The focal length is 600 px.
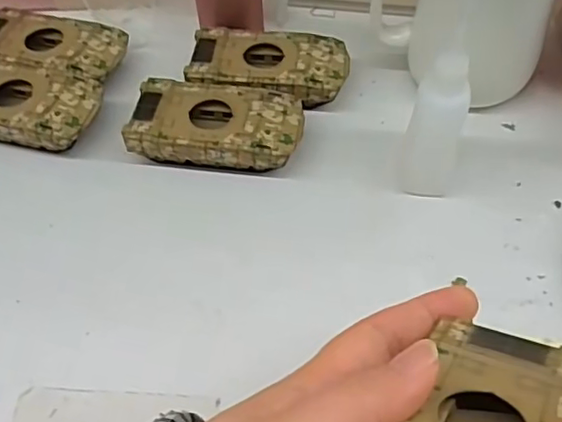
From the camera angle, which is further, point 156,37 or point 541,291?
point 156,37

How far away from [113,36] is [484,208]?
0.836 ft

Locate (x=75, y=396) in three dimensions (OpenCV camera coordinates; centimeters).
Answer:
(-9.3, 8.4, 26.9)

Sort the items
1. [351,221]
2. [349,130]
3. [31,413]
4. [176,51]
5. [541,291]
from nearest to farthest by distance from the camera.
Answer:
[31,413]
[541,291]
[351,221]
[349,130]
[176,51]

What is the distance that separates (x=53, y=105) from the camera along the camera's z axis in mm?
347

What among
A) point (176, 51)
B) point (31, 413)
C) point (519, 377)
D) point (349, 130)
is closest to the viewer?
point (519, 377)

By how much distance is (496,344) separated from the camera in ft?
0.654

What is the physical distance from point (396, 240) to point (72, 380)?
17.3cm

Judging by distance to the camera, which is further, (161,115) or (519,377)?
(161,115)

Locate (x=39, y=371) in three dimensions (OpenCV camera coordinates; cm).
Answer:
(-11.2, 7.4, 27.6)

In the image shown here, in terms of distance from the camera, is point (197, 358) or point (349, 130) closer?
point (197, 358)

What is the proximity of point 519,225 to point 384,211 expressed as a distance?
0.234ft

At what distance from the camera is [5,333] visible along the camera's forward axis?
0.288 metres

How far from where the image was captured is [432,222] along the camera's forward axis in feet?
1.043

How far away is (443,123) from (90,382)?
20.8 cm

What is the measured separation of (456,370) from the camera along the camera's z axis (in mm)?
190

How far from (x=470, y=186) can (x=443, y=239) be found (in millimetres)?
40

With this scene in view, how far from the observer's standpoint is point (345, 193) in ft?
1.089

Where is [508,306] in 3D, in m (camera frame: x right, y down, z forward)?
(0.110, 0.046, 0.288)

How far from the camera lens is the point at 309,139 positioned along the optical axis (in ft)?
1.170

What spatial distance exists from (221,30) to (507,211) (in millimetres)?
207

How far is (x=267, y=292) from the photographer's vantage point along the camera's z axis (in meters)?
0.300

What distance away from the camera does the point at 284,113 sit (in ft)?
1.121
